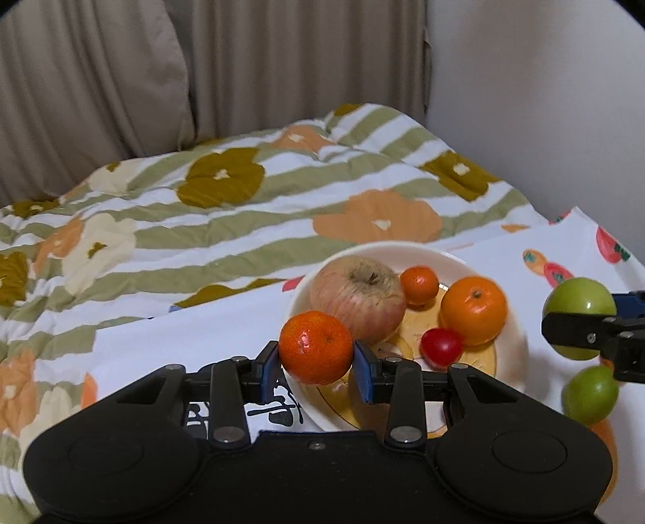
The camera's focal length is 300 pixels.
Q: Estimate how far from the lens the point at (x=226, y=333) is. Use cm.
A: Close to 25.7 cm.
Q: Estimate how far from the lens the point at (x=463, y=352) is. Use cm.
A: Close to 22.4 cm.
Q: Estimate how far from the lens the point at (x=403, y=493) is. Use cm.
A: Close to 4.4 cm.
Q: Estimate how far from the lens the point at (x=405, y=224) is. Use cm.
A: Close to 62.0 cm.
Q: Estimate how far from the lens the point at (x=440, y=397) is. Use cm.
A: Close to 9.6 cm.
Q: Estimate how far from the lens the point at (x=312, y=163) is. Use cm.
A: Close to 74.3 cm.
